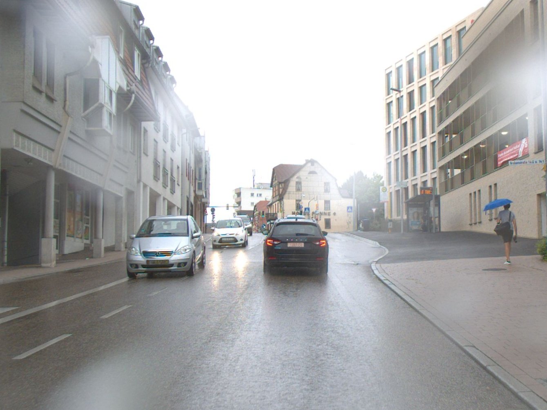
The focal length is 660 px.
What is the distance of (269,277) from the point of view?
16900 millimetres

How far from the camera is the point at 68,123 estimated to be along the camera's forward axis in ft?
72.5

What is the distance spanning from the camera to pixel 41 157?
2085 cm

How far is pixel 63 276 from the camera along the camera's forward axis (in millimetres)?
19162

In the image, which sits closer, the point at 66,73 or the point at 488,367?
the point at 488,367

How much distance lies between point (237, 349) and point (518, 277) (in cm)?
942

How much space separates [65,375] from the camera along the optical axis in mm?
6571

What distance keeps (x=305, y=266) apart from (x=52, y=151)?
381 inches

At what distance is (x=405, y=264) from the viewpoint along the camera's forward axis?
2062 cm

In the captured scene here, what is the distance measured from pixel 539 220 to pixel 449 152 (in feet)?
59.2

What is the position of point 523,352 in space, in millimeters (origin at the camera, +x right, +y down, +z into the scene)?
(2767, 1556, 7083)

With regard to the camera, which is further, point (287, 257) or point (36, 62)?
point (36, 62)

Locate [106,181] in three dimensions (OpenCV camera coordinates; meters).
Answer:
(-6.77, -0.90, 27.46)

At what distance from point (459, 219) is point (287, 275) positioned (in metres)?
35.4

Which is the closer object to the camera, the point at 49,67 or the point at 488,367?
the point at 488,367

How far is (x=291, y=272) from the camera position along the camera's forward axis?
59.6 ft

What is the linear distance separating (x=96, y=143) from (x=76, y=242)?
6246 mm

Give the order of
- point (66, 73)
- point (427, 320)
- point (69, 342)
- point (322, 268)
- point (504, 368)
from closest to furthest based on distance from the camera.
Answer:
point (504, 368)
point (69, 342)
point (427, 320)
point (322, 268)
point (66, 73)

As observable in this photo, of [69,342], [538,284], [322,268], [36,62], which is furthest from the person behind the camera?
[36,62]

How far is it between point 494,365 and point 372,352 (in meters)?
1.42

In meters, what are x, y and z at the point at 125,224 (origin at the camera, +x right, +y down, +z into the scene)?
(-6.76, 0.85, 30.92)

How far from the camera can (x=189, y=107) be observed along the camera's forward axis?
171ft

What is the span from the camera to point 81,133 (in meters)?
23.8
